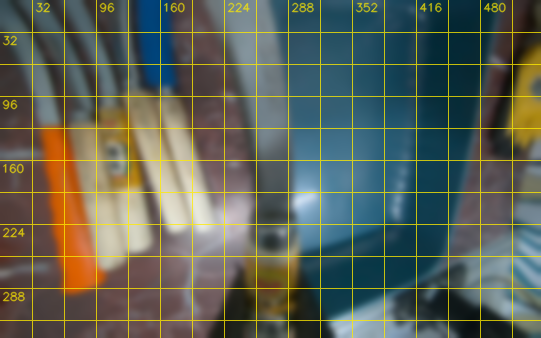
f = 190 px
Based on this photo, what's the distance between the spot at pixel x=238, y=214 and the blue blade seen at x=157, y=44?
17.8 centimetres
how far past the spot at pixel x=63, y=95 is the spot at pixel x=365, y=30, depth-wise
6.5 centimetres
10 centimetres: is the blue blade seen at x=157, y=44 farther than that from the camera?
yes
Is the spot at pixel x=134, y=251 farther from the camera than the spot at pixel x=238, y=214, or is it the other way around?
the spot at pixel x=238, y=214
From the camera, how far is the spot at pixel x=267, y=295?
7.0 centimetres
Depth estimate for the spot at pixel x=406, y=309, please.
38.6 centimetres
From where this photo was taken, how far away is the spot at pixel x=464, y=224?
40.3 centimetres
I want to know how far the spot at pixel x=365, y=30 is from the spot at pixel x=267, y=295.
27.5 centimetres
